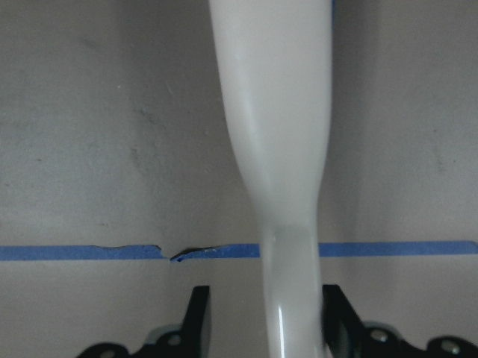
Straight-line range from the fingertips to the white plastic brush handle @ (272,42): 114 millimeters.
